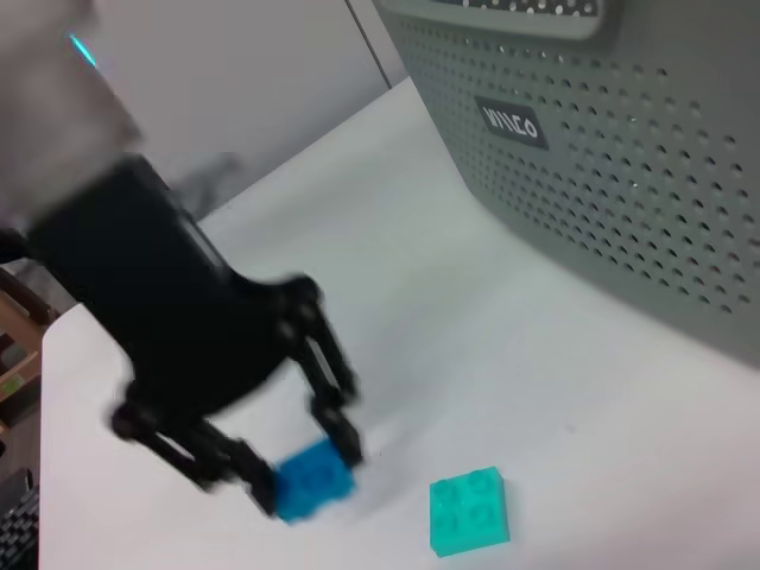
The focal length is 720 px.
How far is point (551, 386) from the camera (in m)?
0.34
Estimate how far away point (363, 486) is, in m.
0.35
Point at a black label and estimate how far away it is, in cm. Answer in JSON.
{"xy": [511, 121], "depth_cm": 33.2}
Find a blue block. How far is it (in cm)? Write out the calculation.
Location: (312, 477)
Endpoints: (275, 500), (342, 463)
Apparent span = √((342 - 275)² + (500 - 463)²) = 77 px
Real span ≈ 3.3 cm
Distance from the camera = focal length · real span / apparent span = 720 · 3.3 / 77 = 30.9 cm
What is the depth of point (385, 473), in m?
0.35
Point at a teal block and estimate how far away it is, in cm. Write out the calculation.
Location: (468, 504)
Endpoints: (430, 521), (505, 502)
Apparent span = √((505 - 430)² + (521 - 502)²) = 77 px
Real span ≈ 3.3 cm
Distance from the camera = focal length · real span / apparent span = 720 · 3.3 / 77 = 30.9 cm
